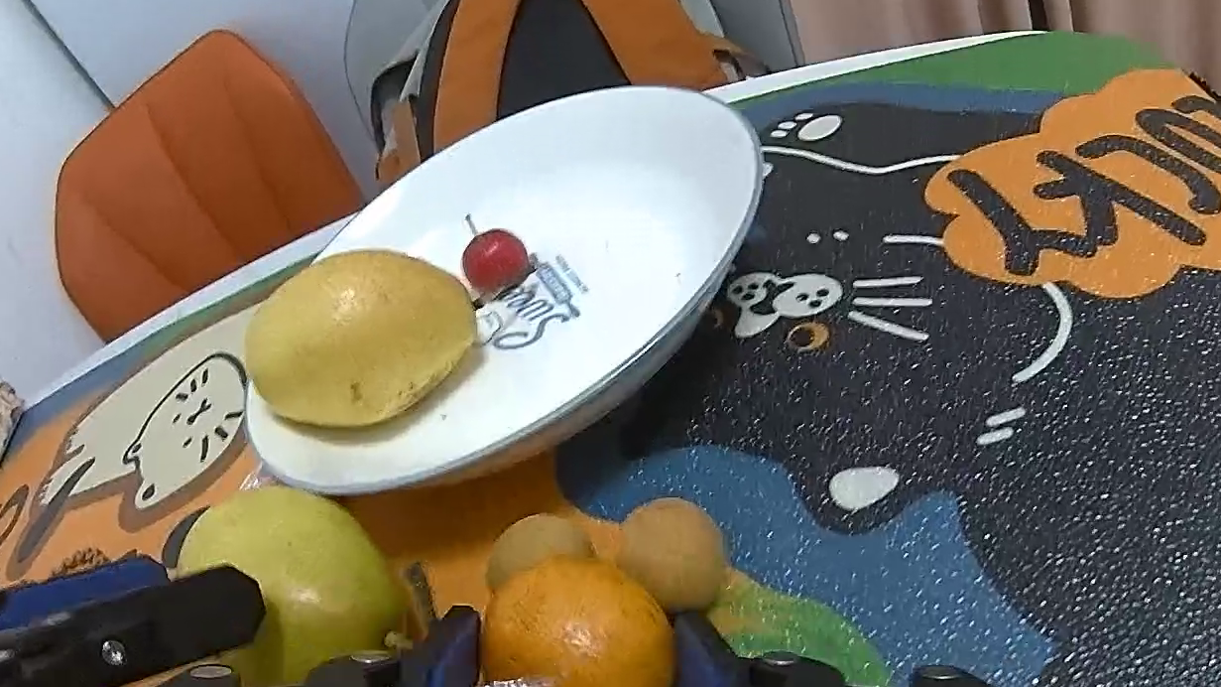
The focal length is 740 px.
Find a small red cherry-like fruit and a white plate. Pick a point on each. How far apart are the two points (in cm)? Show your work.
Small red cherry-like fruit: at (497, 259), depth ≈ 27.6 cm
White plate: at (630, 192), depth ≈ 28.4 cm
Offset across the image ≈ 6.0 cm
Depth offset = 28.4 - 27.6 = 0.8 cm
Straight-line distance = √(offset across the image² + depth offset²) = √(6.0² + 0.8²) = 6.1 cm
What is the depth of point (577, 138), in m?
0.301
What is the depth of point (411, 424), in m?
0.262
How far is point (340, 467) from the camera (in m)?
0.232
